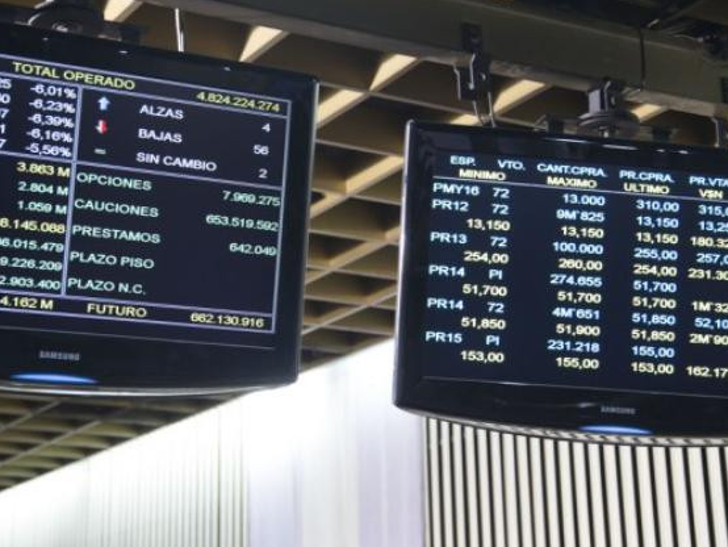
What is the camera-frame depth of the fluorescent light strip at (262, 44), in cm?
410.9
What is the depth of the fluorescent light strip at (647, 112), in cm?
451.2
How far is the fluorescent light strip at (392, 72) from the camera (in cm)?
418.8
